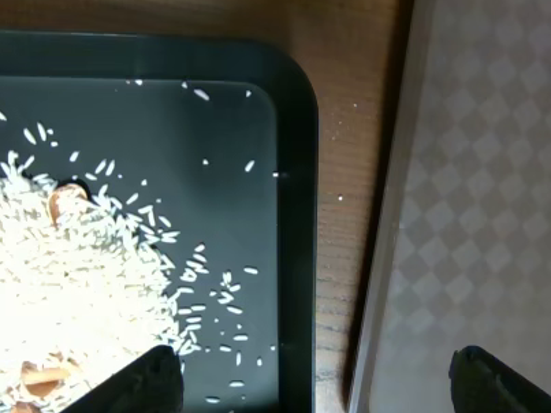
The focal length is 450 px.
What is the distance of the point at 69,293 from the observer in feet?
0.621

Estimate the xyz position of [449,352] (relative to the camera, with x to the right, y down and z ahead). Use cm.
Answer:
(8.9, 7.4, 21.8)

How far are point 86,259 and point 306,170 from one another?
0.319 feet

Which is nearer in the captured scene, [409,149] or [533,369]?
[409,149]

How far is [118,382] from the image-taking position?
7.8 cm

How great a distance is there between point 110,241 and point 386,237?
0.395 feet

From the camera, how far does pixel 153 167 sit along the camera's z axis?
0.618 ft

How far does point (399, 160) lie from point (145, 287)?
12.5cm

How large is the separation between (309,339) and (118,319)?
0.268ft

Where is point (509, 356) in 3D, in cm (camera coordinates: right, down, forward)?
(12.3, 7.9, 22.2)

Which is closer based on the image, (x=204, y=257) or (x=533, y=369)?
(x=204, y=257)

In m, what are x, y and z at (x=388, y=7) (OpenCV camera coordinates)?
(0.049, -0.086, 0.189)

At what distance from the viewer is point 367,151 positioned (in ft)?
0.654

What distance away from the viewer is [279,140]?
19.0 cm

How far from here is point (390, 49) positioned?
19.2 cm

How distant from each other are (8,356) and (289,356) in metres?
0.117

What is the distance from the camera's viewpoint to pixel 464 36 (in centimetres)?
19.2

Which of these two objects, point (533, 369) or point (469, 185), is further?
point (533, 369)

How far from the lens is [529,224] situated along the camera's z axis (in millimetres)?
210

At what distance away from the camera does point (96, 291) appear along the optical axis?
191 mm

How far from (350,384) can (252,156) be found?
12.3 cm
